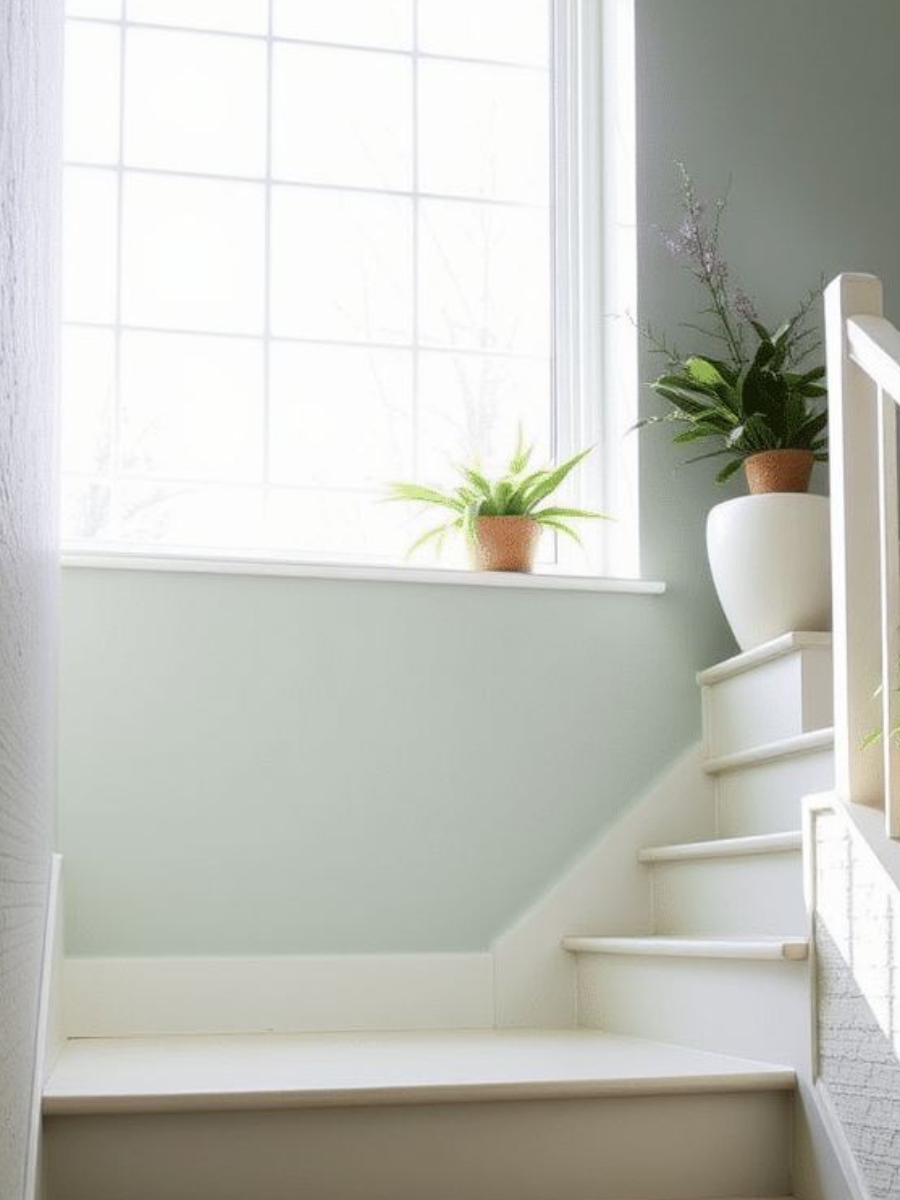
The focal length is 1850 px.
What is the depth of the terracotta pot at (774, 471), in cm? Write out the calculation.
Edges: (743, 467), (814, 464)
Actual size ≈ 13.5 cm
Size in the image = √((814 - 743)² + (467 - 464)²) = 71 px
Depth = focal length · actual size / size in the image = 1850 · 13.5 / 71 = 351.8 cm
